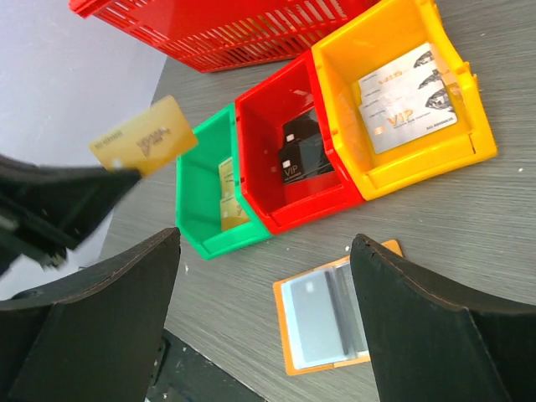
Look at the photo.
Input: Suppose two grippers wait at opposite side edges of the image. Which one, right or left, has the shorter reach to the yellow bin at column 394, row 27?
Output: right
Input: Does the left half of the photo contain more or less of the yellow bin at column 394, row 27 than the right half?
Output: less
